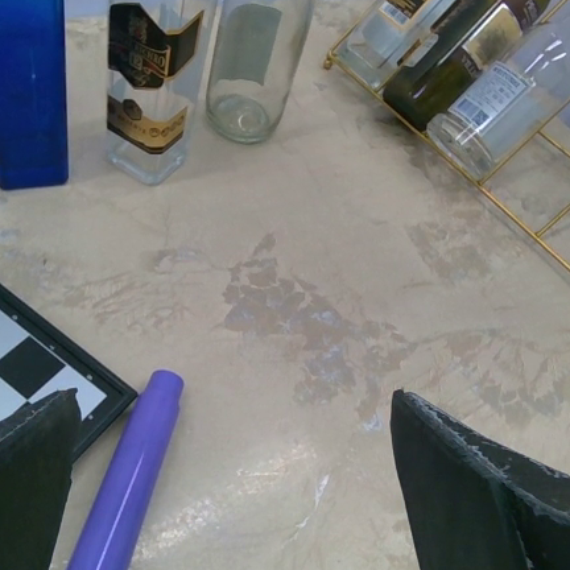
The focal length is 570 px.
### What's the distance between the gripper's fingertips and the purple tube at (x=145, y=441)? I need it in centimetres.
Approx. 23.5cm.

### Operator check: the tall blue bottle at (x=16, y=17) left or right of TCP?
Left.

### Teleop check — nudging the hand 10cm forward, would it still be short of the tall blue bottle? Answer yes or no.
Yes.

